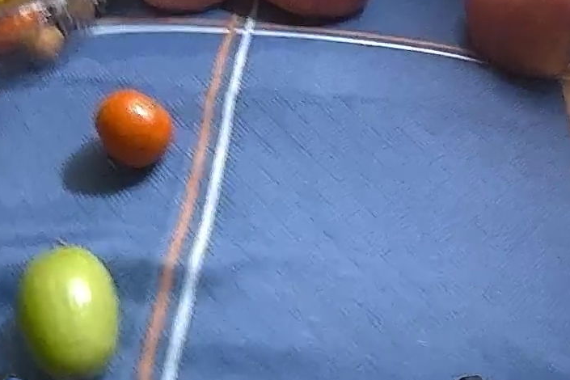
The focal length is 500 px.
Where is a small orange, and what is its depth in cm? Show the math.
Location: (135, 130)
Endpoints: (116, 161), (148, 96)
Span in the image = √((148 - 116)² + (161 - 96)²) = 72 px
Real span ≈ 3.2 cm
Depth = focal length · real span / span in the image = 500 · 3.2 / 72 = 22.2 cm
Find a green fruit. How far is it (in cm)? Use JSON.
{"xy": [68, 309], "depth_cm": 16.5}
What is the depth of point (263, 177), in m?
0.223
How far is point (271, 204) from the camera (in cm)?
21.6
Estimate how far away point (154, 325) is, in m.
0.194
